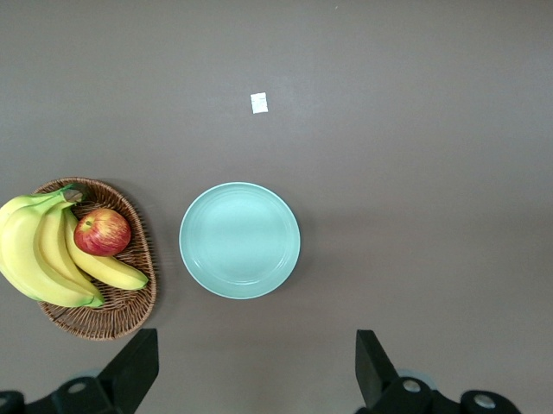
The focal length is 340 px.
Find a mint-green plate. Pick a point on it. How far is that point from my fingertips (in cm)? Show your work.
Where the fingertips would meet: pixel (258, 337), depth ≈ 16.4 cm
Mint-green plate: pixel (238, 237), depth ≈ 56.8 cm
Forward = object depth − fingertip depth = 56.8 − 16.4 = 40.4 cm
Right of the fingertips ≈ -5.8 cm
Down from the fingertips ≈ -1.7 cm
Distance = √(forward² + right² + down²) = √(40.4² + (-5.8)² + (-1.7)²) = 40.8 cm
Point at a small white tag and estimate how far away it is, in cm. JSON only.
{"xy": [257, 98], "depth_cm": 53.1}
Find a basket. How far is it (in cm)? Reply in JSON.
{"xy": [125, 310], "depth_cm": 57.8}
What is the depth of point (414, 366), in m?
0.614
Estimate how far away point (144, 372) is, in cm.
13.6
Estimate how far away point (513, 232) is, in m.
0.572
